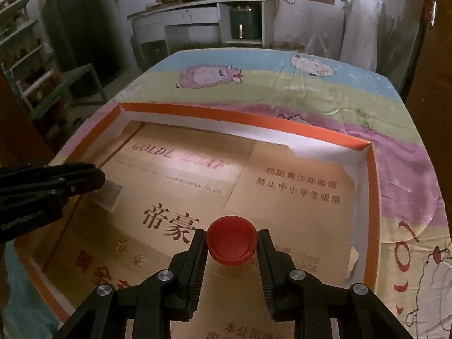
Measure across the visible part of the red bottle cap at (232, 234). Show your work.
Actual size ≈ 3.0 cm
Edges: (232, 215), (232, 266)
Size in pixels = 266 - 215 = 51 px
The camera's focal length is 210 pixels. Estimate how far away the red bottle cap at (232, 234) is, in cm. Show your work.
Depth = focal length * actual size / size in pixels = 210 * 3.0 / 51 = 12.4 cm
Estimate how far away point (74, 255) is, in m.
0.142
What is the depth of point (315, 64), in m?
0.345
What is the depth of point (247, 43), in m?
1.327
